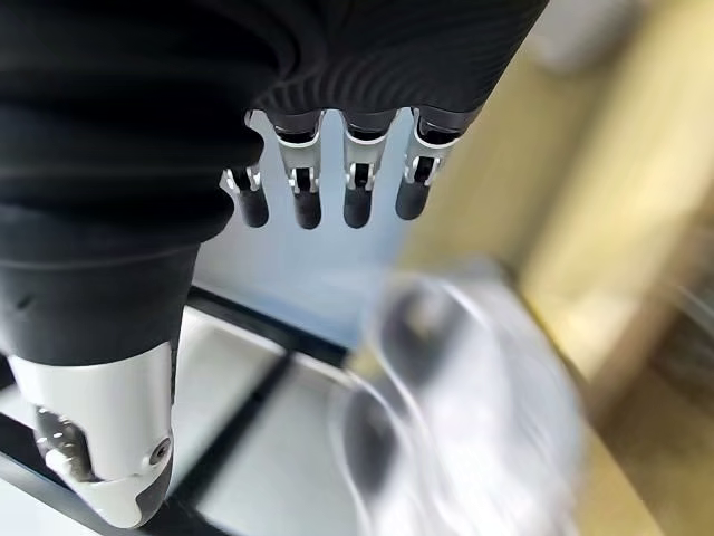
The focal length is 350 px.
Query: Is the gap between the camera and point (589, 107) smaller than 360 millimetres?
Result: yes
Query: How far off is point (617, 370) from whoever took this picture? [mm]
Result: I'd say 166 millimetres.
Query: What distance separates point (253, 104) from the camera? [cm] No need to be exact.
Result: Approximately 6 centimetres.
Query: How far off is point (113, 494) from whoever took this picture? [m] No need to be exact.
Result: Maybe 0.09 metres.
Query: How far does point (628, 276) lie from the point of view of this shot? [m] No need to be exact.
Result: It's 0.15 metres away.
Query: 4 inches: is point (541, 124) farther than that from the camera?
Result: yes
